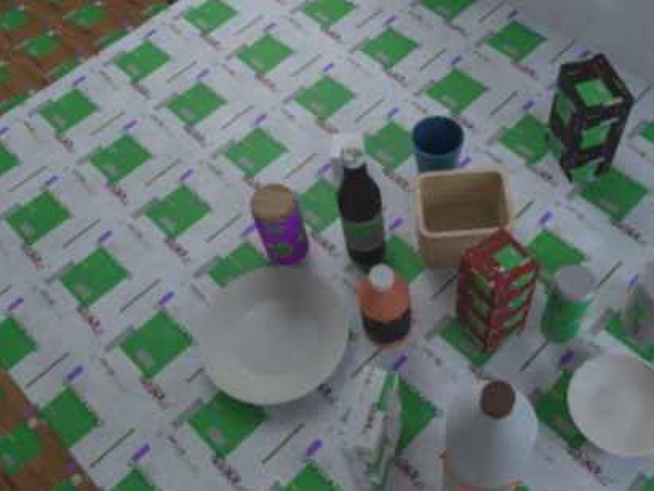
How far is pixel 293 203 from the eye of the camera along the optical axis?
37.97 inches

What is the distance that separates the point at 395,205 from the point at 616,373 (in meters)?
0.409

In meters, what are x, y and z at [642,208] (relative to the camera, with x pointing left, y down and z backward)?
(-0.478, -0.056, -1.033)

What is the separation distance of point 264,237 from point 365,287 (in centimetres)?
18.8

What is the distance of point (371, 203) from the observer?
92.4 cm

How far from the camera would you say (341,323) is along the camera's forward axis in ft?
3.205

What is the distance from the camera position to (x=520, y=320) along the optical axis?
0.918 meters

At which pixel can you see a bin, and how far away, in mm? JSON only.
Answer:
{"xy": [459, 210], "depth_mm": 1070}

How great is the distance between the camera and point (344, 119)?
3.935 ft

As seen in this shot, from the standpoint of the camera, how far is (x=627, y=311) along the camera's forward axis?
2.976ft

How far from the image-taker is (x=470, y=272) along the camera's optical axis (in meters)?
0.826

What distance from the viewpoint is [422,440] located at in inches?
35.21

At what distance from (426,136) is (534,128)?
0.203m

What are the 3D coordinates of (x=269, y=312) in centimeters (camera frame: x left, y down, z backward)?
(8.2, 9.7, -101.7)

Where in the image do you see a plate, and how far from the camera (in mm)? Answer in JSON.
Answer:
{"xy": [274, 335], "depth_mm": 998}

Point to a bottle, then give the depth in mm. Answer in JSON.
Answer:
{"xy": [384, 307], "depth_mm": 877}

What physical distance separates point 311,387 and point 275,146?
1.447ft
